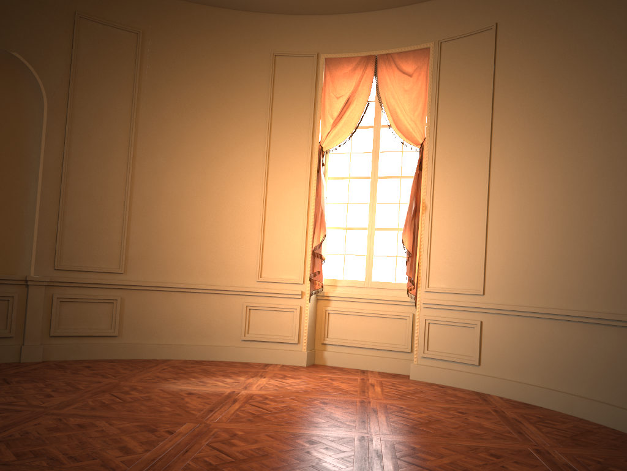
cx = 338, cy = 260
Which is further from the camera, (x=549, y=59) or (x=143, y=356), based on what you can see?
(x=143, y=356)

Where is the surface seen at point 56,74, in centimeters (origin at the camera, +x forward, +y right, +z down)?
(581, -302, -199)

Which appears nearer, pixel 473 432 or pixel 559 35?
pixel 473 432

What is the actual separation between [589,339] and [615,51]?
7.87 feet

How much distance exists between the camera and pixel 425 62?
616 centimetres

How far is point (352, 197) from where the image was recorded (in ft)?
21.8

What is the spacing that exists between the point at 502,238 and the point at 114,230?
4.23 m

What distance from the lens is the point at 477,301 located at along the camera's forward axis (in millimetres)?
5556

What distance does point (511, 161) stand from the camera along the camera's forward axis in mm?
5383

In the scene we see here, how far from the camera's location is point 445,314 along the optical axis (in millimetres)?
5791

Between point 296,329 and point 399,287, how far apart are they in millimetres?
1315

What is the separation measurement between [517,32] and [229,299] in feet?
14.0

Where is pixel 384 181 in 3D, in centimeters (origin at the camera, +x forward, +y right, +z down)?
(651, 55, -95)

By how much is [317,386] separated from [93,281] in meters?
2.78

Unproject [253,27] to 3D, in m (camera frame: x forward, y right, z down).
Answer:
(6.67, -1.04, -2.86)

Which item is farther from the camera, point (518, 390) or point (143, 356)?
point (143, 356)

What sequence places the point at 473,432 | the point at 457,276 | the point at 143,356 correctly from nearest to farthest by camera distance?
the point at 473,432, the point at 457,276, the point at 143,356

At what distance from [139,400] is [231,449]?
4.60ft

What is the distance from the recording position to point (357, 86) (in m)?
6.44

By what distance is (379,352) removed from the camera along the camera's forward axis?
6400mm

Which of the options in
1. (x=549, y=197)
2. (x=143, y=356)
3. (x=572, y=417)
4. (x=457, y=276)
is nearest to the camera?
(x=572, y=417)

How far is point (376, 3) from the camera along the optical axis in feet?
20.7

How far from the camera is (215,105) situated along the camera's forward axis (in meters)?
6.57
